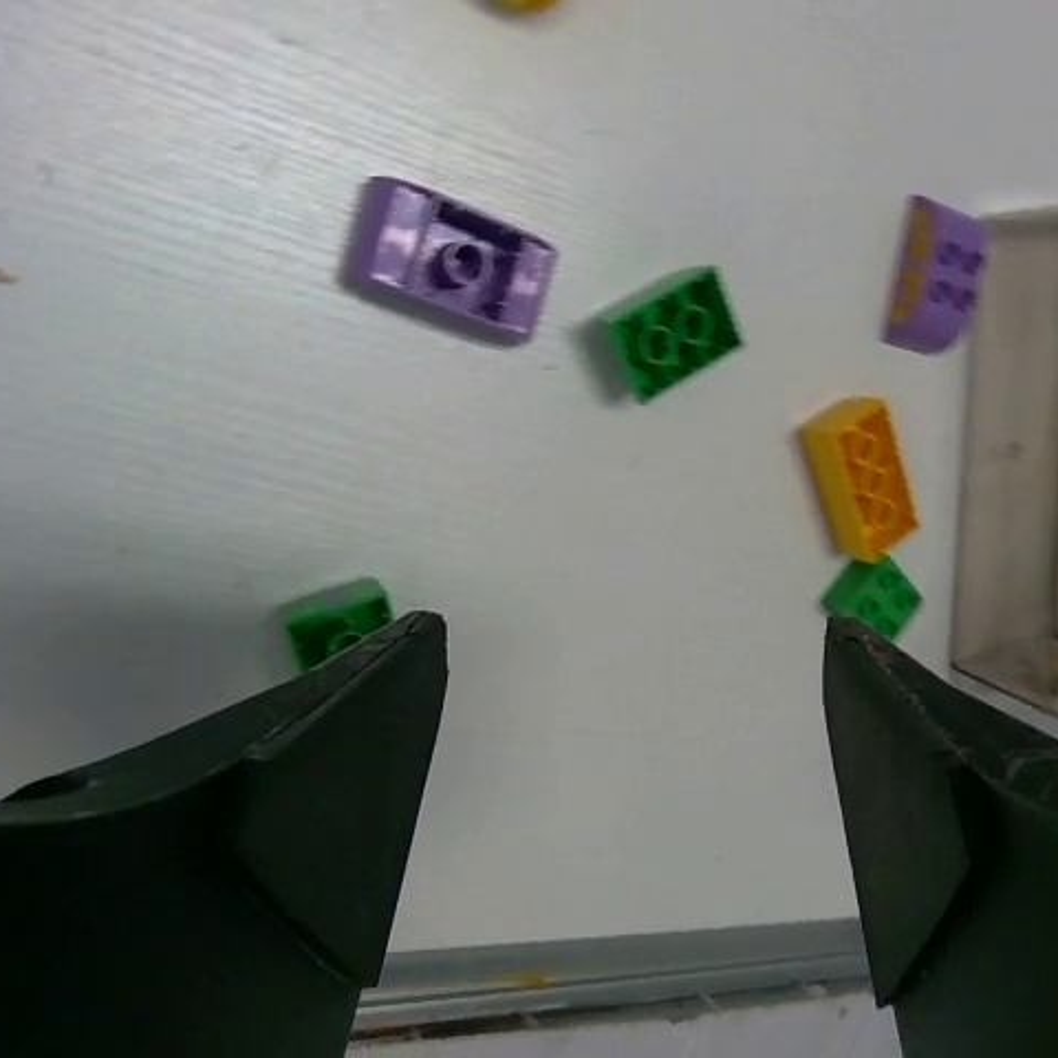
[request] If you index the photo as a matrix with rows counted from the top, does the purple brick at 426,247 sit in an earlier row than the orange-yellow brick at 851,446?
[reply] yes
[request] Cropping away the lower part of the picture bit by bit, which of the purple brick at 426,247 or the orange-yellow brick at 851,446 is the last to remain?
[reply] the purple brick
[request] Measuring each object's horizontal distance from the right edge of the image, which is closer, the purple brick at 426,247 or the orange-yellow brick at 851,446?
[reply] the orange-yellow brick
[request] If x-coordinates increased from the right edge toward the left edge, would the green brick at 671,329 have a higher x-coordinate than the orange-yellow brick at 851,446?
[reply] yes
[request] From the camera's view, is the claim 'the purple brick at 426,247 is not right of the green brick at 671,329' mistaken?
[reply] no
